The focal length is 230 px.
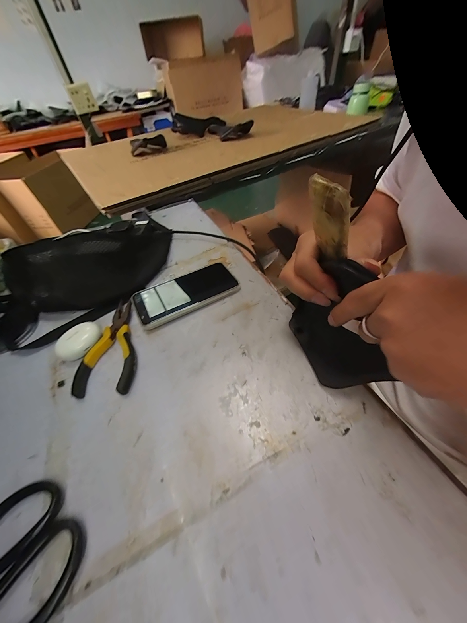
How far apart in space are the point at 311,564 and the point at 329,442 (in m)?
0.089

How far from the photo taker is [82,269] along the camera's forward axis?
0.367 metres

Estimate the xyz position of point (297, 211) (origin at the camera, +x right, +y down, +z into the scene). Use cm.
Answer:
(45.0, -69.8, 159.1)

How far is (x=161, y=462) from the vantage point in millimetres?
226

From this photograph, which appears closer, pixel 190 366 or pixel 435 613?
pixel 435 613

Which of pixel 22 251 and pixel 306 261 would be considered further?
pixel 22 251

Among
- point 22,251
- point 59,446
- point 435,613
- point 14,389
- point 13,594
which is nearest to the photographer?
point 435,613

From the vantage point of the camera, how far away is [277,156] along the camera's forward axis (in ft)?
2.338

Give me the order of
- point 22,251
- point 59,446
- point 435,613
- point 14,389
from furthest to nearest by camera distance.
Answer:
point 22,251, point 14,389, point 59,446, point 435,613

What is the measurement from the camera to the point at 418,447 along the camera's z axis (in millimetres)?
218

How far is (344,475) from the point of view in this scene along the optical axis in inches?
8.18

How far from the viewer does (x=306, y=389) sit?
0.854 feet

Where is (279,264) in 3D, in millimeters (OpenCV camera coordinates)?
(282, -289, 1393)

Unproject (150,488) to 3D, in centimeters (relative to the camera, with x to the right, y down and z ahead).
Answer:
(-7.8, 16.7, 21.4)

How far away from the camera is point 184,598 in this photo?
16.9 centimetres

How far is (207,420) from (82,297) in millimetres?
276

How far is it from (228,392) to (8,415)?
26.9cm

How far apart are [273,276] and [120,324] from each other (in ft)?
3.717

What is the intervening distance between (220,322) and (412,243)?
0.269 m

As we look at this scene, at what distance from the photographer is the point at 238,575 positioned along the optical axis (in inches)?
6.86

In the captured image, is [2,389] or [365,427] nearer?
[365,427]

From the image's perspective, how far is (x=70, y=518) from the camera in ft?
0.660

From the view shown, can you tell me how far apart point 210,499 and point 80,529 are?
11.5 centimetres
